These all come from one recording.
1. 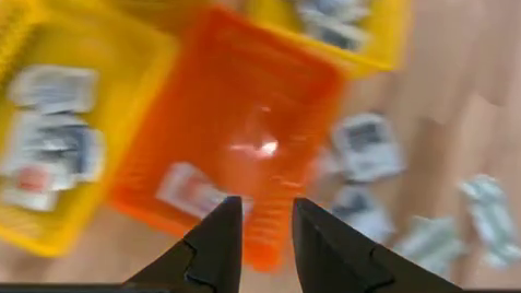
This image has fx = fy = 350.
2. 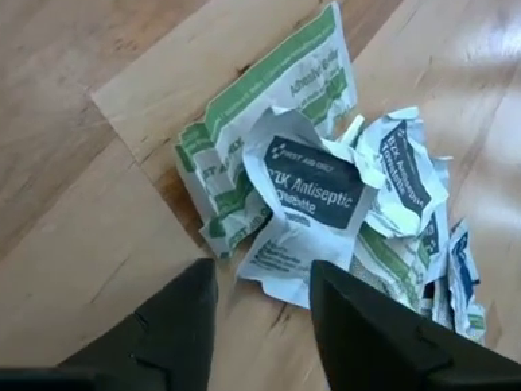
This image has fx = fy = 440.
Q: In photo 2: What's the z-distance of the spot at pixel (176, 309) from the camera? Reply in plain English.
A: In camera coordinates, the spot at pixel (176, 309) has a depth of 3 inches.
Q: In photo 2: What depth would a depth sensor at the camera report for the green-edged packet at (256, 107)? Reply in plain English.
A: The camera sees the green-edged packet at (256, 107) at a depth of 4 inches.
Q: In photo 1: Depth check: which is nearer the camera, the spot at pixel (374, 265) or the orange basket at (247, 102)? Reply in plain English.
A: Depth-wise, of the spot at pixel (374, 265) and the orange basket at (247, 102), the nearer is the spot at pixel (374, 265).
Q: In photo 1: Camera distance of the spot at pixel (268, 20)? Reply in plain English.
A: The photo places the spot at pixel (268, 20) at a depth of 12 inches.
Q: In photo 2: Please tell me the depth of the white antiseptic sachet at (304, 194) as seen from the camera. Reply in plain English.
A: The z-distance from the camera to the white antiseptic sachet at (304, 194) is 5 inches.
